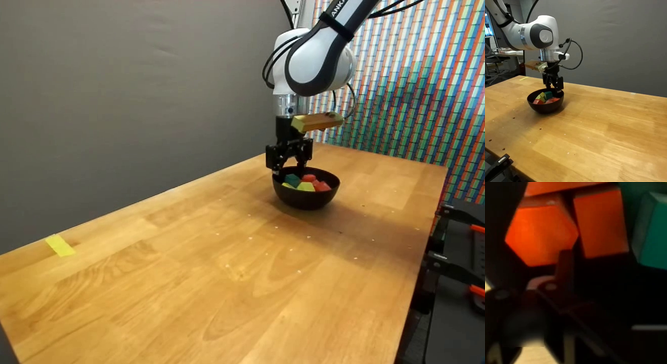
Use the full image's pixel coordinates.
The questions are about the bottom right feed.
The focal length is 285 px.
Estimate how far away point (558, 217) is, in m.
0.148
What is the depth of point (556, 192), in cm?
15.5
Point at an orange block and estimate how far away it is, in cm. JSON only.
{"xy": [541, 233], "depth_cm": 15.1}
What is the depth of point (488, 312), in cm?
9.9
